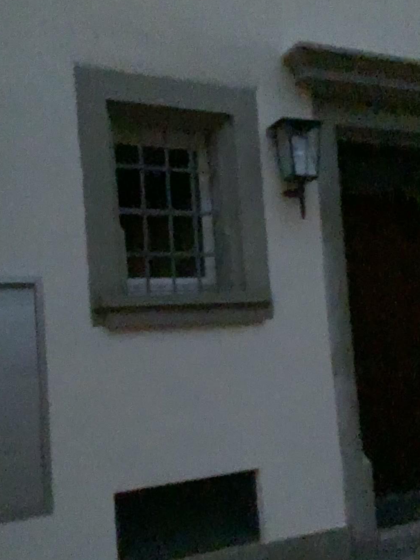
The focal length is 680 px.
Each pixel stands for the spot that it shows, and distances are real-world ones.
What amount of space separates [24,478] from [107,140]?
63.3 inches

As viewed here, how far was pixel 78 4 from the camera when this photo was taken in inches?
127

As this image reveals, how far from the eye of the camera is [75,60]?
319cm

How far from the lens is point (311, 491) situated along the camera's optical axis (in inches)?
139

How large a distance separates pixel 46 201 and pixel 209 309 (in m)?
0.94

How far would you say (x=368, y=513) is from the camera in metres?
3.71

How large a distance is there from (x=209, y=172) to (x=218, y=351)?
98cm

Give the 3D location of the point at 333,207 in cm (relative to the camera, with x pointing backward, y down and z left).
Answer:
(-378, -40, -68)

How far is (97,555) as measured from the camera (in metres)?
2.94

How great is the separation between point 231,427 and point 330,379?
0.66m

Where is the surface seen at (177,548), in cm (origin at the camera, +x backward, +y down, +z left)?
(-326, 131, 16)

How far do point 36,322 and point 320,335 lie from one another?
1557mm

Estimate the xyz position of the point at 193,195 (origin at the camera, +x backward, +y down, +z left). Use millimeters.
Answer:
(-3707, -464, 93)

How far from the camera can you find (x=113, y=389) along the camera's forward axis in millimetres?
3073

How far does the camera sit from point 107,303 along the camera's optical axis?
3079mm

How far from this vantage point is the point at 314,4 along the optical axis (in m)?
3.90

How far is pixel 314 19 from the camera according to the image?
3890mm

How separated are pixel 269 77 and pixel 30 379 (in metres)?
2.05
